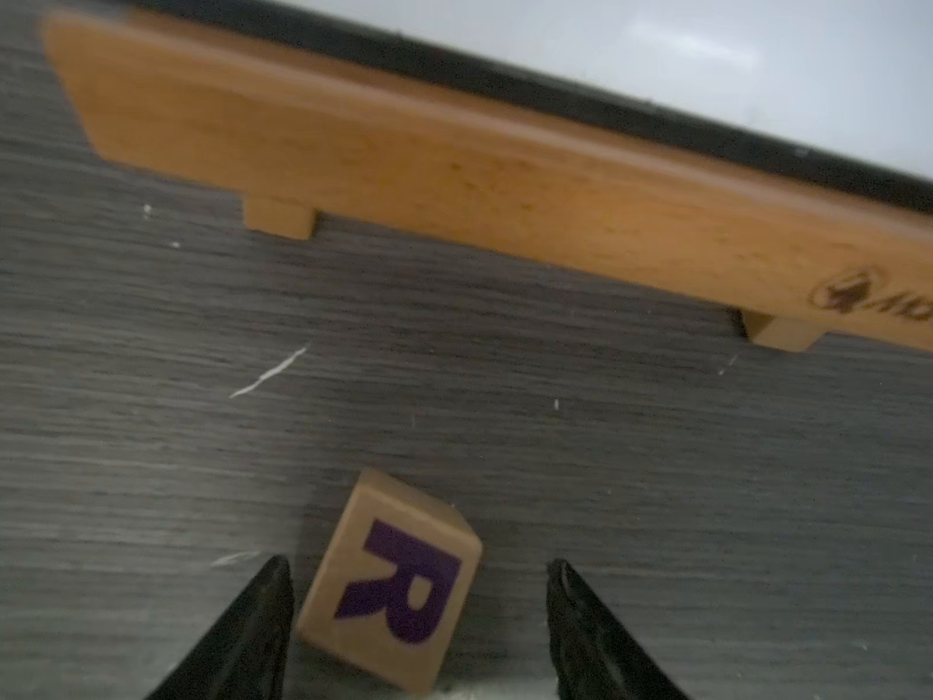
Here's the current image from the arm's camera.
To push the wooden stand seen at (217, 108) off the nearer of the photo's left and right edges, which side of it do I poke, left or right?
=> right
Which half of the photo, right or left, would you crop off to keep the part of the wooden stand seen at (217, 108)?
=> right
